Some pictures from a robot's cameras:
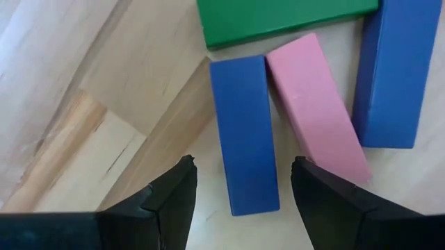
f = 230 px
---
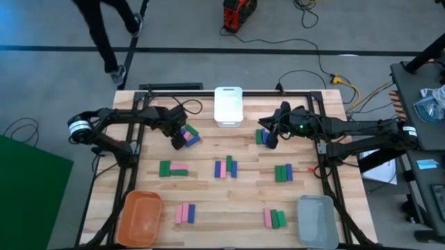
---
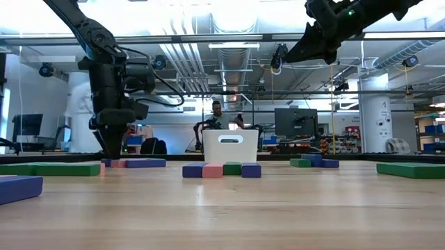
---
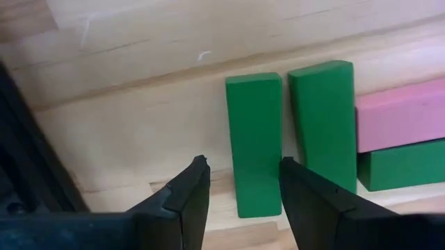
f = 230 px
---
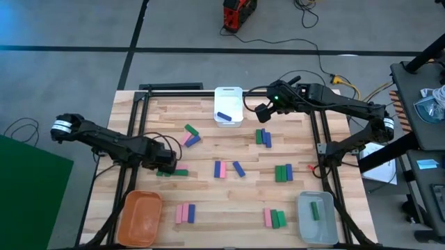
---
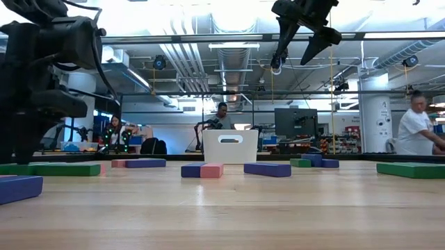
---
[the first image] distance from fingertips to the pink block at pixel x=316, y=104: 0.044 m
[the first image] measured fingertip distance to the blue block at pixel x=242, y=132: 0.019 m
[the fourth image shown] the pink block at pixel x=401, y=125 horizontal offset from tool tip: 0.068 m right
